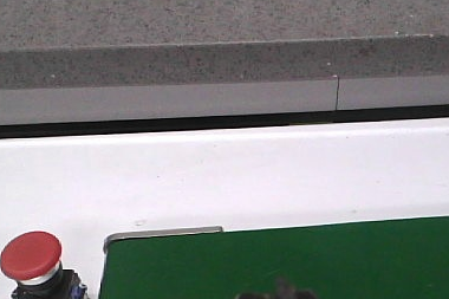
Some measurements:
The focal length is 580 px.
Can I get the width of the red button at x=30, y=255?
1.5 inches

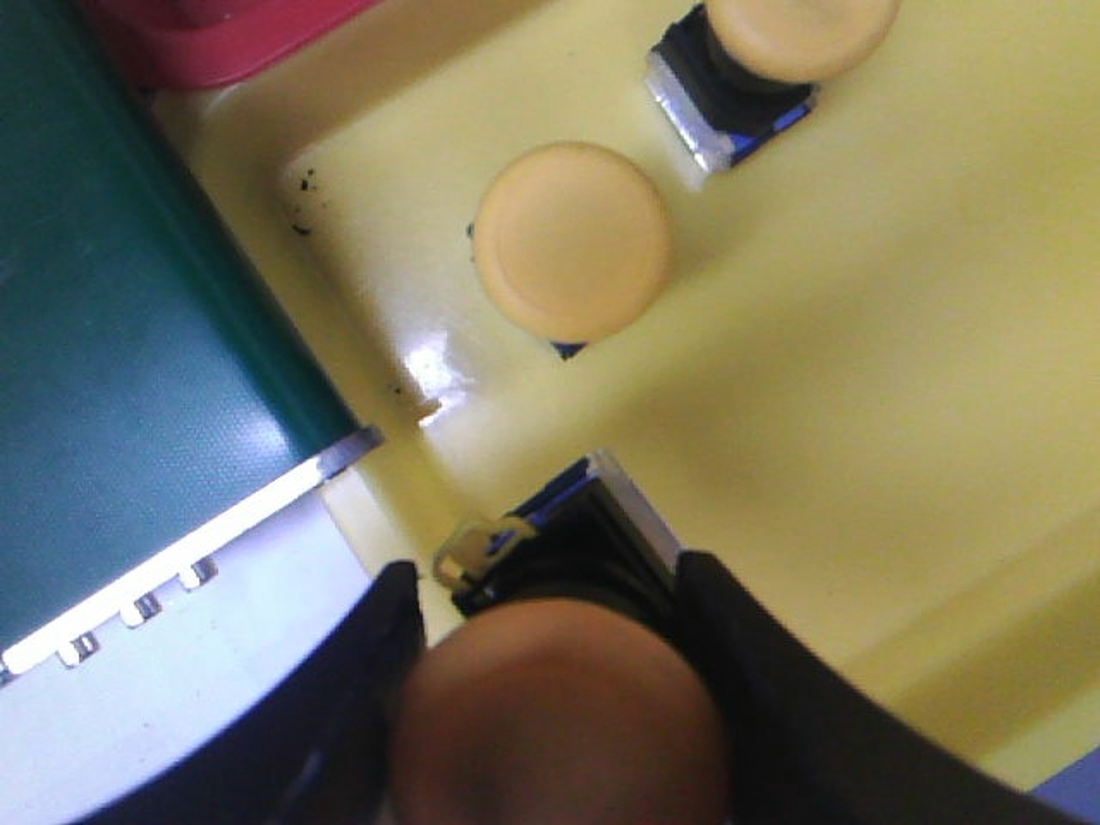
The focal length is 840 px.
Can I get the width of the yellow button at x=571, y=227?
1.5 inches

